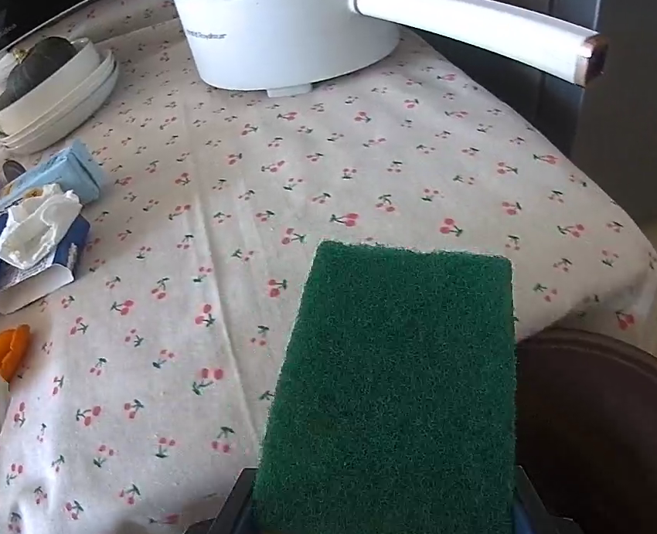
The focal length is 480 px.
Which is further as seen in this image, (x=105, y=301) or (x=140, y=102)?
(x=140, y=102)

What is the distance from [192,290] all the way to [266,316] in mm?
57

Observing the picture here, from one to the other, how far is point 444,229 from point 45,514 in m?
0.289

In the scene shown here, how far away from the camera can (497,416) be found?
103mm

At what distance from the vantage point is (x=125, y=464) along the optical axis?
0.706 feet

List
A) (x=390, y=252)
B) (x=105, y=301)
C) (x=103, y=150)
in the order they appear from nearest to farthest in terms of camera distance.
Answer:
(x=390, y=252) < (x=105, y=301) < (x=103, y=150)

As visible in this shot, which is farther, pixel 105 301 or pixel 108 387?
pixel 105 301

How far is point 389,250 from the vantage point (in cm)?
14.1

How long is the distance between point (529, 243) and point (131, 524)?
0.273 m

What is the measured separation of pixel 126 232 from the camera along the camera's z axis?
0.341m

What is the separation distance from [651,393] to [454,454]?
21.5cm

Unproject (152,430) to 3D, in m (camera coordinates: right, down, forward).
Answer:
(-0.094, 0.081, 0.226)

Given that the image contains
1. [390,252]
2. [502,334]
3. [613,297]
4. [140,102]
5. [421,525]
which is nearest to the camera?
[421,525]

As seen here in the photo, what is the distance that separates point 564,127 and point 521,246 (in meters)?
0.277

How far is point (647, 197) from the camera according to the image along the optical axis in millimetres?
551

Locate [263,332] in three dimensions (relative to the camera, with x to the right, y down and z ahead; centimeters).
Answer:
(-3.5, 3.5, 25.4)

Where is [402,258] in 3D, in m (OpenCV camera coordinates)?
(0.021, -0.003, 0.138)

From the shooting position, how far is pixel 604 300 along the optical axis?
243 millimetres

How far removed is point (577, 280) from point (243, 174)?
0.808ft

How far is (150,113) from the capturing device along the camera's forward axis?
1.530 feet

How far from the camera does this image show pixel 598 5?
331 millimetres

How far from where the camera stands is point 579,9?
0.358 m

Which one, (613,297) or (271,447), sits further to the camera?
(613,297)
